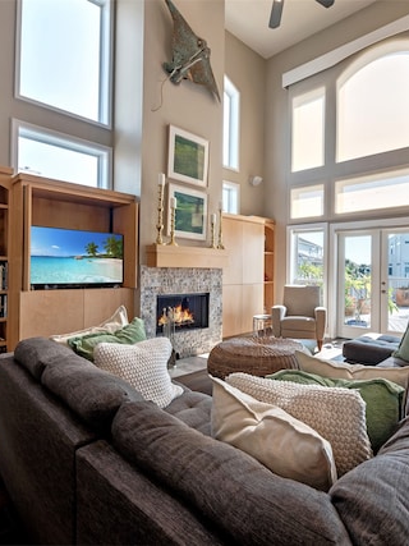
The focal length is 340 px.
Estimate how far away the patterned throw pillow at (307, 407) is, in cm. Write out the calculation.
Edges: (234, 373), (350, 470)
Physical size ≈ 41.2 cm
Size in the image = √((350 − 234)² + (470 − 373)²) = 151 px
Distance from the camera = focal length × physical size / size in the image = 340 × 41.2 / 151 = 92.8 cm
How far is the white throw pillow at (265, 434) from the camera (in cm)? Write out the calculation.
Edges: (212, 402), (337, 477)
Physical size ≈ 34.4 cm
Size in the image = √((337 − 212)² + (477 − 402)²) = 146 px
Distance from the camera = focal length × physical size / size in the image = 340 × 34.4 / 146 = 80.1 cm
